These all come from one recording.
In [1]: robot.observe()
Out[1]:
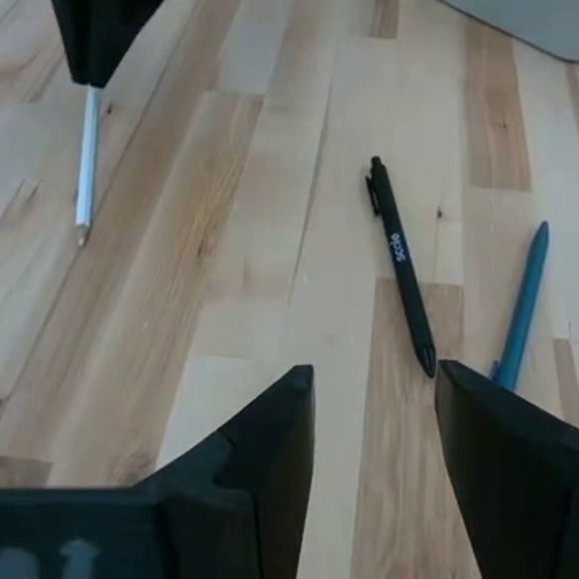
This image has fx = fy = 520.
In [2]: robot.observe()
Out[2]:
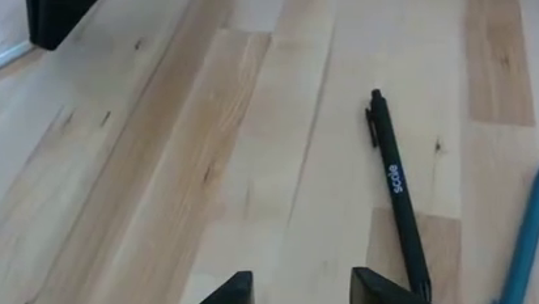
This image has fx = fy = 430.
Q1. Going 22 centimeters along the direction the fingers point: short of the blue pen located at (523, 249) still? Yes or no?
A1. no

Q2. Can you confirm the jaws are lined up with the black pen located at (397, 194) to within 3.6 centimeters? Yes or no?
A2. no

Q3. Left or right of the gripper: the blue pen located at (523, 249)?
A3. right

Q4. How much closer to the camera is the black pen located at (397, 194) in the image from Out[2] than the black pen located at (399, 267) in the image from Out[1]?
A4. 4.7 centimeters

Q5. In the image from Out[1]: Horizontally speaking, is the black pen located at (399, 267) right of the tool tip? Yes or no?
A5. yes

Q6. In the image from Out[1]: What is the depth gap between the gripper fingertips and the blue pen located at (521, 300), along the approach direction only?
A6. approximately 15.6 centimeters

